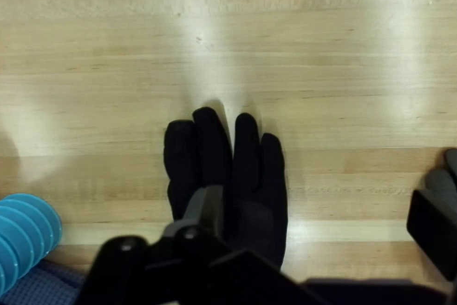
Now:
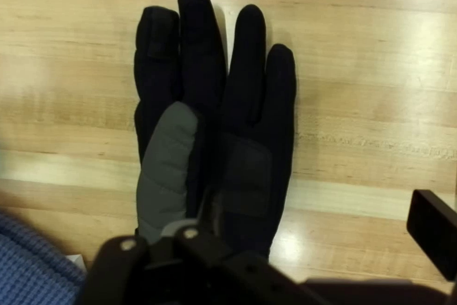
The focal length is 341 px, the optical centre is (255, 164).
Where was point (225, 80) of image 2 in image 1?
[231, 161]
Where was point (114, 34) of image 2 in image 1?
[144, 133]
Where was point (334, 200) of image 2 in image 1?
[322, 232]
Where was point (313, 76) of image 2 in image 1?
[296, 147]
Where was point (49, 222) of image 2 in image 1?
hidden
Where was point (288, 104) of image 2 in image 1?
[279, 175]
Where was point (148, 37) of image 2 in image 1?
[174, 142]
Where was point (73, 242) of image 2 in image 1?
hidden
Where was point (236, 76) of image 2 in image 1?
[239, 159]
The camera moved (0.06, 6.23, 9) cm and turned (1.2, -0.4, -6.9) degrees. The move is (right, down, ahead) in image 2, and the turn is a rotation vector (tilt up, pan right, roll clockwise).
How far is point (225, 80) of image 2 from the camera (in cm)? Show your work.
Match in image 1: (231, 161)
Lens distortion: small
Corrected for the turn = (231, 161) rotated by (-1.2, 0.4, 6.9) degrees = (233, 165)
Parallax in y = 165 - 80 = 85 px
Pixels from centre = 165 - 164 = 1 px
Depth = (focal length * move down - pixels from centre * move ahead) / parallax = (341 * 6.23 - 1 * 9) / 85 = (2124.43 - 9) / 85 = 2115.43 / 85 = 24.9 cm
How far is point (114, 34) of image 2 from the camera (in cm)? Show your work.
Match in image 1: (144, 133)
Lens distortion: small
Corrected for the turn = (144, 133) rotated by (-1.2, 0.4, 6.9) degrees = (151, 127)
Parallax in y = 127 - 34 = 93 px
Pixels from centre = 127 - 164 = -37 px
Depth = (focal length * move down - pixels from centre * move ahead) / parallax = (341 * 6.23 - (-37) * 9) / 93 = (2124.43 - (-333)) / 93 = 2457.43 / 93 = 26.4 cm
